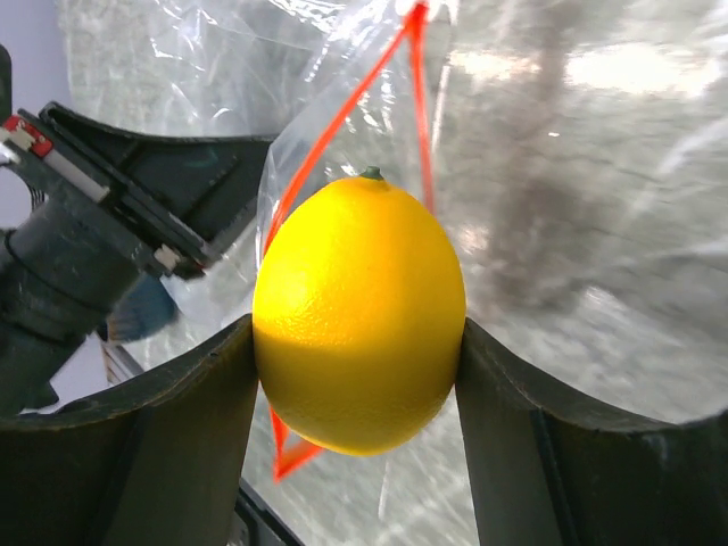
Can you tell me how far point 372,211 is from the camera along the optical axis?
0.12m

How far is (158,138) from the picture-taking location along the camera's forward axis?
21.9 cm

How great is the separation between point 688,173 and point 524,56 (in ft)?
0.23

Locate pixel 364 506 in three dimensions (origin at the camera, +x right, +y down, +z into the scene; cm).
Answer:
(-0.6, 16.5, 31.0)

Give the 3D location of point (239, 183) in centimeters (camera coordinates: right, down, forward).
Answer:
(-7.0, -4.5, 23.3)

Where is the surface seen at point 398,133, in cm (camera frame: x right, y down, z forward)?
(1.2, -6.5, 21.1)

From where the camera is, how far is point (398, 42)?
0.20 m

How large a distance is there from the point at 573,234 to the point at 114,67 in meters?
0.43

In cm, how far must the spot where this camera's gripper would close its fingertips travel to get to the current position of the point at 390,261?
4.1

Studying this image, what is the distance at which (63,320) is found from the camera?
0.694 feet

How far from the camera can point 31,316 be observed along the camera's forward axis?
20.3cm

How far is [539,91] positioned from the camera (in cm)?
16.4

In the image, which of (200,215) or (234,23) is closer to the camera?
(200,215)

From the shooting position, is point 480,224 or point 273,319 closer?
point 273,319

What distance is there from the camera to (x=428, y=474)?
0.26 metres

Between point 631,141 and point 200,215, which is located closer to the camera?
point 631,141

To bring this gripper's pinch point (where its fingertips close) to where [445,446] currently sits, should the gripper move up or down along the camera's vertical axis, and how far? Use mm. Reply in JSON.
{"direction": "down", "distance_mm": 77}

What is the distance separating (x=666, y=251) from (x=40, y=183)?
24.9cm

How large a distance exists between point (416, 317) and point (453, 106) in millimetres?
112

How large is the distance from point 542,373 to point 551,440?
33 mm

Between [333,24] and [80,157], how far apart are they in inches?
5.28

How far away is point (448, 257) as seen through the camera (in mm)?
128

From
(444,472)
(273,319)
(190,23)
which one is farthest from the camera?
(190,23)

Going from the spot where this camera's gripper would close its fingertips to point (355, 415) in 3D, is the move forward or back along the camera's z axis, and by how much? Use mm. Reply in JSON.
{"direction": "back", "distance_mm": 32}

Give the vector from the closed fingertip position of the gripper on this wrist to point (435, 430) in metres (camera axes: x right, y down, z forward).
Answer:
(0.039, 0.069, 0.095)

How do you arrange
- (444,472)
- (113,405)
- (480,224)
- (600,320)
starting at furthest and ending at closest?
(444,472) > (480,224) > (600,320) > (113,405)

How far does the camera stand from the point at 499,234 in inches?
7.43
